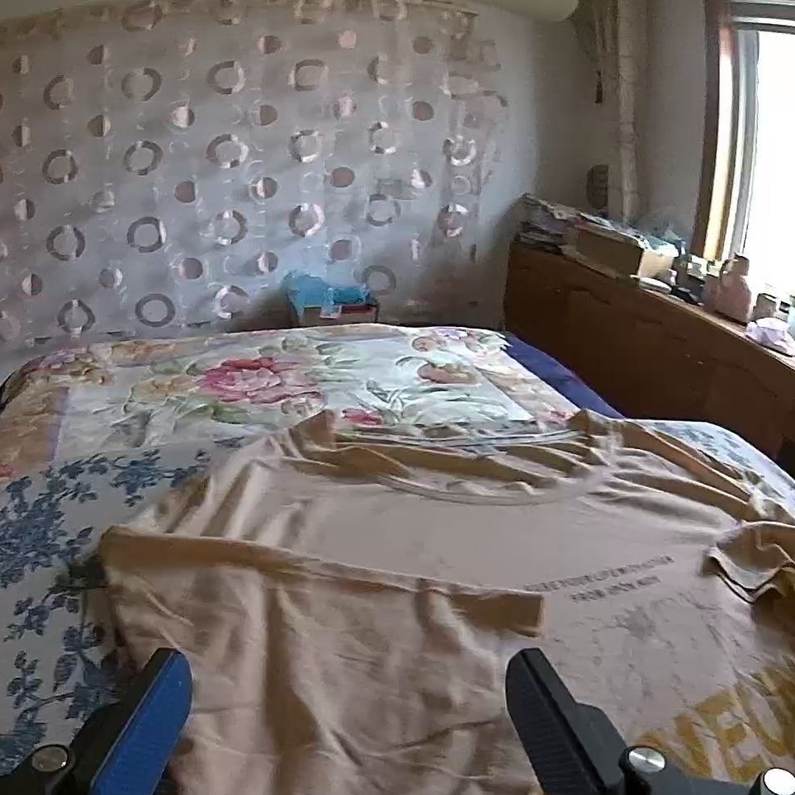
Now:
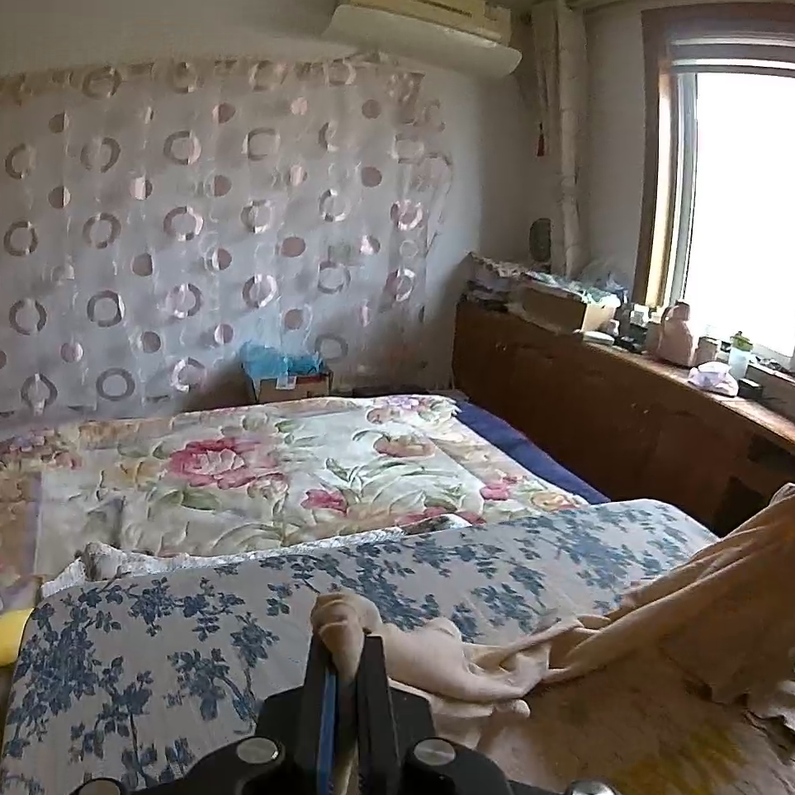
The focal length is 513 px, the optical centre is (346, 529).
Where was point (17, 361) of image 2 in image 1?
[55, 287]
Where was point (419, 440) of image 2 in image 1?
[465, 369]
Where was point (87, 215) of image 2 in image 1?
[127, 143]
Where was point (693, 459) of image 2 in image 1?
[748, 416]
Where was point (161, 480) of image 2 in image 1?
[192, 395]
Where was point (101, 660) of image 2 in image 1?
[67, 531]
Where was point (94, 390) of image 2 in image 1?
[133, 316]
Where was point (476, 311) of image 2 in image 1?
[530, 252]
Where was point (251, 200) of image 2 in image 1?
[298, 129]
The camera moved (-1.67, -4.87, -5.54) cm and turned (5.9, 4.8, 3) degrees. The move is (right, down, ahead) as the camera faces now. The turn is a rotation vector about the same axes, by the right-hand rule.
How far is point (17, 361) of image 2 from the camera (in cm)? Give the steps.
In image 1: (55, 287)
Lens distortion: too large to triangulate
Estimated depth ≈ 158.3 cm
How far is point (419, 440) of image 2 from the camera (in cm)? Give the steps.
In image 1: (465, 369)
Lens distortion: too large to triangulate
Estimated depth ≈ 129.5 cm
